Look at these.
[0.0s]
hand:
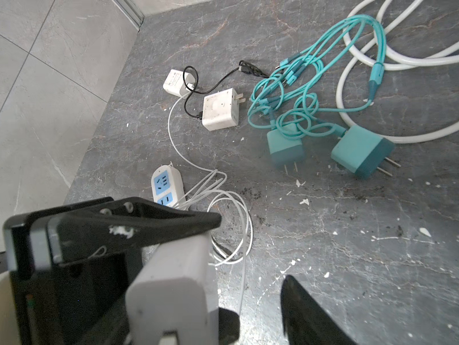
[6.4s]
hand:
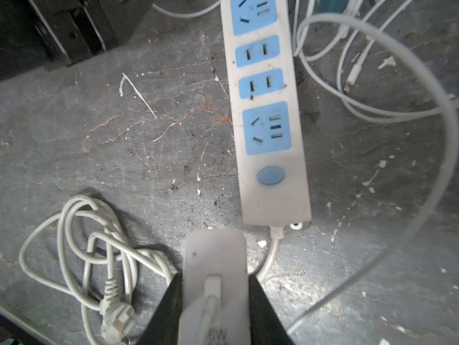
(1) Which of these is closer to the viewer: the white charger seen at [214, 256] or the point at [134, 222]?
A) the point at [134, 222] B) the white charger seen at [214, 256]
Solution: B)
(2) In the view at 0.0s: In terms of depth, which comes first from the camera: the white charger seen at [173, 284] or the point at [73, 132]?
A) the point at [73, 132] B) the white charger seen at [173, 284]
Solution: B)
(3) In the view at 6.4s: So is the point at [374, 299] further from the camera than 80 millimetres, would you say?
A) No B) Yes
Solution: B)
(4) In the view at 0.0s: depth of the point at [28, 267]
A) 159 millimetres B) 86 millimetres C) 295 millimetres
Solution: B)
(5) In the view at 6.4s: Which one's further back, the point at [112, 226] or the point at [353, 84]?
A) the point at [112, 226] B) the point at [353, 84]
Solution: A)
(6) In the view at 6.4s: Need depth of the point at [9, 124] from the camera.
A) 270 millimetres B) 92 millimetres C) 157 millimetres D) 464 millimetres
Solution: A)
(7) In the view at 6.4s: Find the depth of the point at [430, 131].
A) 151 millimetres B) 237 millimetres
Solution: A)
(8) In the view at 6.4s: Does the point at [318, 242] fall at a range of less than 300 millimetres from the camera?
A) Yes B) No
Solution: A)
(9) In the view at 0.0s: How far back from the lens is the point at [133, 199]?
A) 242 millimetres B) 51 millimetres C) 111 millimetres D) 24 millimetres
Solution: C)
